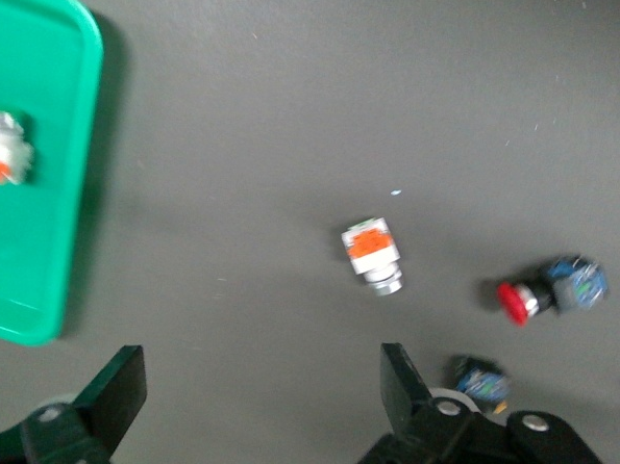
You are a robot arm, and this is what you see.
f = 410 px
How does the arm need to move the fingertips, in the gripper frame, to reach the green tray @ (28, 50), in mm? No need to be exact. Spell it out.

two hundred fourteen millimetres left, one hundred ninety millimetres up and one hundred ninety-six millimetres forward

